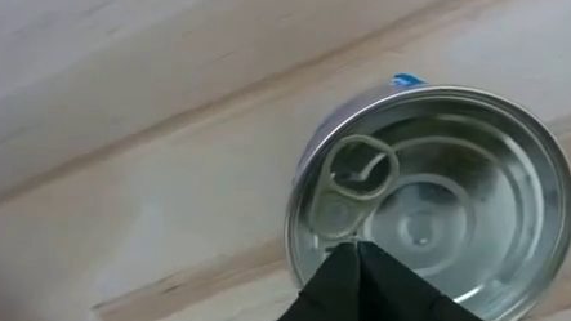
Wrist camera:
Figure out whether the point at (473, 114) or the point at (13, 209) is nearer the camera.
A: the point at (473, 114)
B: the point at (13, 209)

A

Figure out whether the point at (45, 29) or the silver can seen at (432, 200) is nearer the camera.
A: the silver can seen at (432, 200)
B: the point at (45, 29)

A

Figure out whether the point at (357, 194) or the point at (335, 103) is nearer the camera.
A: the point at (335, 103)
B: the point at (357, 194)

B

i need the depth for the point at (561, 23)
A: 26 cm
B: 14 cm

B

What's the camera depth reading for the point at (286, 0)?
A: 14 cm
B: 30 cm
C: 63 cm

A

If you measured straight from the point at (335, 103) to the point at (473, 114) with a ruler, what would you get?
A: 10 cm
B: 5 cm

B

